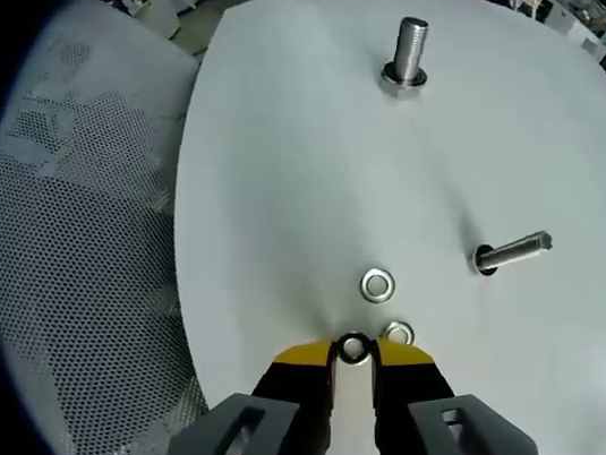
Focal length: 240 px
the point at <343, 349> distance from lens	115 mm
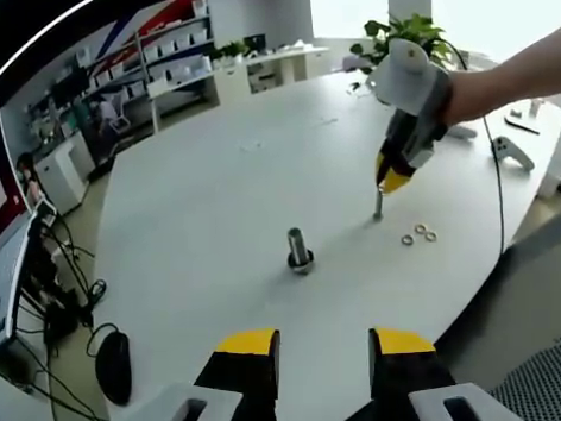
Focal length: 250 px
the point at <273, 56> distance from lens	2817 mm
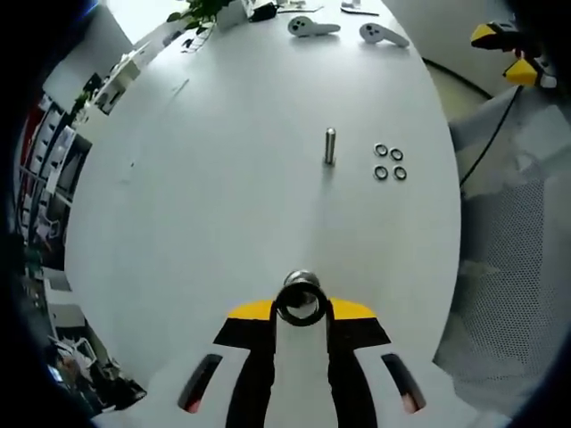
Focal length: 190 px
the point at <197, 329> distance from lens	190 mm
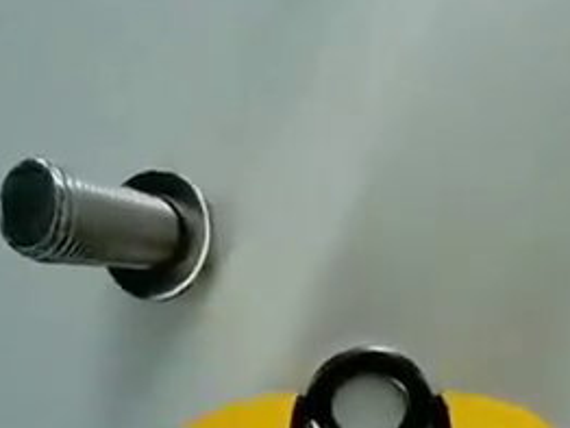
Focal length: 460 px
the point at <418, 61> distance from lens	133 mm
